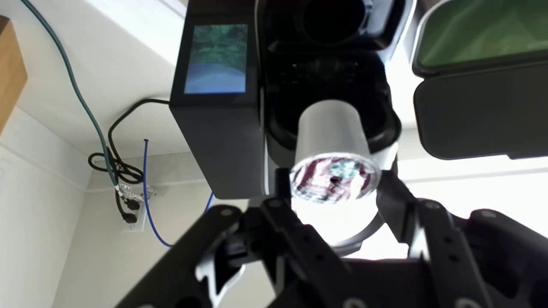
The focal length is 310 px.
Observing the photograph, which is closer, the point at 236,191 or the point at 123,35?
the point at 236,191

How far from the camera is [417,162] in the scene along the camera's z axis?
844 mm

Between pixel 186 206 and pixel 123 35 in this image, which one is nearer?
pixel 123 35

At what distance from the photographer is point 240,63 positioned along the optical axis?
0.989ft

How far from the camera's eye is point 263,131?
0.29 m

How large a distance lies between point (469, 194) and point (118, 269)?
39.55 inches

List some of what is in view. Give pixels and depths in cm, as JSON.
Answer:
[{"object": "pod", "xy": [333, 145], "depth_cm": 15.1}]

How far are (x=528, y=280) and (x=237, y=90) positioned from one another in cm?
24.1

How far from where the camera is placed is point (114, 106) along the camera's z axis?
0.78 meters

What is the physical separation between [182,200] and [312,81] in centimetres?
74.9

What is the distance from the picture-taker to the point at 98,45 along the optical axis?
0.61 m

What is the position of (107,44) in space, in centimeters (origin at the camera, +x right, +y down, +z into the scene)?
(-33.0, -21.6, 61.3)

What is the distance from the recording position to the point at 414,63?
389 mm

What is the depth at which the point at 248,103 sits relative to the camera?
281mm

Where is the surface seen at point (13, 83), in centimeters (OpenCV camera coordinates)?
(-51.9, -14.1, 62.1)

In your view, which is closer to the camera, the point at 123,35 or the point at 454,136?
the point at 454,136

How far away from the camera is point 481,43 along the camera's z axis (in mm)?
400

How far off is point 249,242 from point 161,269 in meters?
0.04
